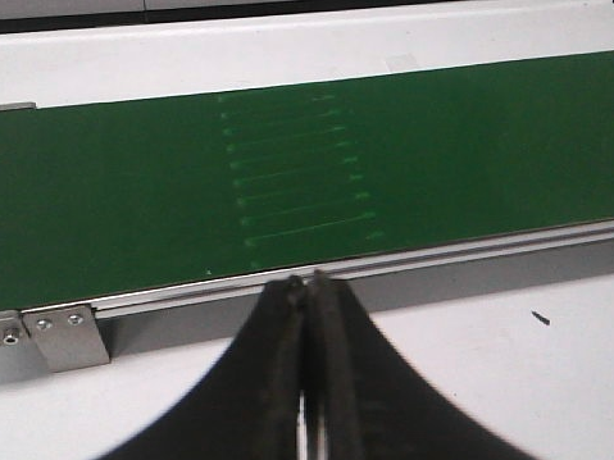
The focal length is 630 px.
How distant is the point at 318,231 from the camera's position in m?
0.365

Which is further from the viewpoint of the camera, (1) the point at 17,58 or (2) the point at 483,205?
(1) the point at 17,58

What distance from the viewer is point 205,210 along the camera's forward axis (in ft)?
1.211

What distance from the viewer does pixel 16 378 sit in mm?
377

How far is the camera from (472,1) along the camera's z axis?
625mm

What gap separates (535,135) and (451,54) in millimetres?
184

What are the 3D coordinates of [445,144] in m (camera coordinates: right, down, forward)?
(0.091, -0.057, 0.411)

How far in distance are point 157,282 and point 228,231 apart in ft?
0.163

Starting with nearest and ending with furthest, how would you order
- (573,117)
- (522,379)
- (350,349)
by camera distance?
1. (350,349)
2. (522,379)
3. (573,117)

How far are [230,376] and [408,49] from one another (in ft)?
1.757

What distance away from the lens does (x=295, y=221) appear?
369mm

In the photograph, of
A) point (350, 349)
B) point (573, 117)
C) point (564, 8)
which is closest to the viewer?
point (350, 349)

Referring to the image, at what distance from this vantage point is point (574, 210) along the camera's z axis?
383mm

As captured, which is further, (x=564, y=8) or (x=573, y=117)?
(x=564, y=8)

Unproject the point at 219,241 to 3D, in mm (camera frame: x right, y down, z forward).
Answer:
(-49, 6, 357)

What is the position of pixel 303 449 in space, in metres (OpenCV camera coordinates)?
(-0.001, 0.047, 0.140)

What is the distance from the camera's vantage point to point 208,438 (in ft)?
0.227

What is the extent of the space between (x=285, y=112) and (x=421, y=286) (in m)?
0.150

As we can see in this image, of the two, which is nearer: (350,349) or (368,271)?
(350,349)

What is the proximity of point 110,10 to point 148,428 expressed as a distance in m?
0.563

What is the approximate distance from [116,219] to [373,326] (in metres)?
0.289

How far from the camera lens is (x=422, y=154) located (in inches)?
15.93

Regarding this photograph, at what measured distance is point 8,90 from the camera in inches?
20.11
